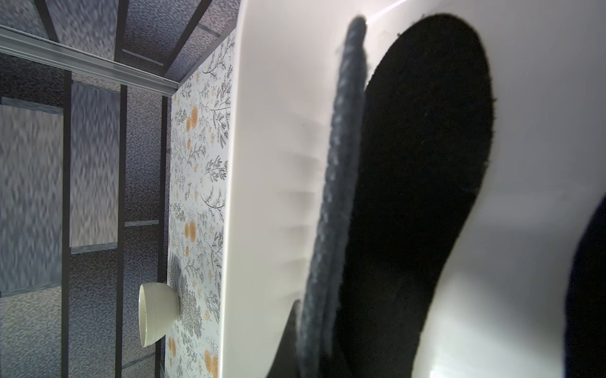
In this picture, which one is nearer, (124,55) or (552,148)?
(552,148)

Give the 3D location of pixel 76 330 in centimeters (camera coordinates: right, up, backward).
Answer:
(-53.2, -30.3, -49.2)

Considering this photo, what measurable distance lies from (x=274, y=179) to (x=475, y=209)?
0.10m

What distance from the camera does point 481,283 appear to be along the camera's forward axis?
91 millimetres

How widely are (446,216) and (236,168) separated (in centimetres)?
10.9

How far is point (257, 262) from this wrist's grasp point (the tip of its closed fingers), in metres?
0.05

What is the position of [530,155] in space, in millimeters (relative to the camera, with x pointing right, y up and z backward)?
(86, 13, -81)

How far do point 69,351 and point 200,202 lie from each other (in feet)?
1.62

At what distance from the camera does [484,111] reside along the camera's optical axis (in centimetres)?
8.8

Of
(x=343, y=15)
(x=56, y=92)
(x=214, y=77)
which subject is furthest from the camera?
(x=56, y=92)

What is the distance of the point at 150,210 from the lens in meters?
0.58

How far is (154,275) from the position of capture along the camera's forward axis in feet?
1.94

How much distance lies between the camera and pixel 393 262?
4.48 inches

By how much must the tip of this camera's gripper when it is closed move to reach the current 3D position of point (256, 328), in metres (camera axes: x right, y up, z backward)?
(-0.032, -0.032, -0.041)

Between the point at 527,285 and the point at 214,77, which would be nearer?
the point at 527,285

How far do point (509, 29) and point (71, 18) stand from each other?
0.59 m

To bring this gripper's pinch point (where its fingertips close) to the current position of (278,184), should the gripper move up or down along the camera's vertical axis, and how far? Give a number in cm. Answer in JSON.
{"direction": "up", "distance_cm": 5.4}

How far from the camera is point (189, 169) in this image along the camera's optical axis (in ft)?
1.41

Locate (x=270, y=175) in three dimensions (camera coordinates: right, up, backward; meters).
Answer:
(-0.022, 0.009, -0.131)

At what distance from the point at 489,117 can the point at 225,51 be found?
328 millimetres

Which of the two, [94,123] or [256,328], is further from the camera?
[94,123]

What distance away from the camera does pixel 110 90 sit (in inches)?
20.19

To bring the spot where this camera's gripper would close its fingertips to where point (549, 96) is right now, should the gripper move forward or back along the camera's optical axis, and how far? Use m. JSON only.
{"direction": "back", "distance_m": 0.018}

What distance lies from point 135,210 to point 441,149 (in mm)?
689

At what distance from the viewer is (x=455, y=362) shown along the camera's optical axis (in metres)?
0.10

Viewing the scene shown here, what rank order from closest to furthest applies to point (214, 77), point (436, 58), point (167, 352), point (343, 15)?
1. point (436, 58)
2. point (343, 15)
3. point (214, 77)
4. point (167, 352)

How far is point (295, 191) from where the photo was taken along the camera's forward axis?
0.14m
